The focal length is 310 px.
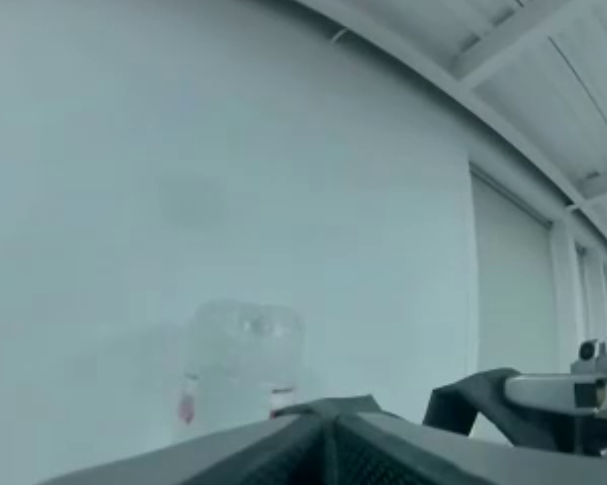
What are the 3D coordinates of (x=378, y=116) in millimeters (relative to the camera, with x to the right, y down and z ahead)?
(345, -592, 1342)

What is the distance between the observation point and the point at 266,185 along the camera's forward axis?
99.5 centimetres

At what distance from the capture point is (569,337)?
1903mm

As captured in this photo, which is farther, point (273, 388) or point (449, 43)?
point (449, 43)

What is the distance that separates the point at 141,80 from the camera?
897 mm

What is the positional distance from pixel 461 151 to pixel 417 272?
925 millimetres

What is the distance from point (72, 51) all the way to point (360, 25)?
1185 millimetres

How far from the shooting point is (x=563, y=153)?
74.43 inches

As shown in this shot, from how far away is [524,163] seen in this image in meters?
1.990

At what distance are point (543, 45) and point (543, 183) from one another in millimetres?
1274

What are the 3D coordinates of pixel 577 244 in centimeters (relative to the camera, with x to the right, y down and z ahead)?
(298.1, 0.4, 260.7)

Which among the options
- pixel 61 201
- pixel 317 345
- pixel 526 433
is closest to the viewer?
pixel 526 433

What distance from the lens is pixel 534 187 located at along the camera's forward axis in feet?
6.562

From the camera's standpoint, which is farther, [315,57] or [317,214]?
[315,57]

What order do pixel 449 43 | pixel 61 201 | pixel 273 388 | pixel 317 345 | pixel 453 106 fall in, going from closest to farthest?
pixel 273 388
pixel 61 201
pixel 317 345
pixel 449 43
pixel 453 106

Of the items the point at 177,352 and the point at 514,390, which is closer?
the point at 514,390

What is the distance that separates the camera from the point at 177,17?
1018 mm

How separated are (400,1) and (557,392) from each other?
1.708 m

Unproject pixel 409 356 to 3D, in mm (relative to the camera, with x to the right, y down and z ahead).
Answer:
(395, 430, 1063)

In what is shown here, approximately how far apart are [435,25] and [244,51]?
3.294ft

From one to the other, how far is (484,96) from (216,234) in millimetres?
1747

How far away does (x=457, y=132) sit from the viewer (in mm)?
1659

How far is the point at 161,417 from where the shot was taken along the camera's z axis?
68.5 cm
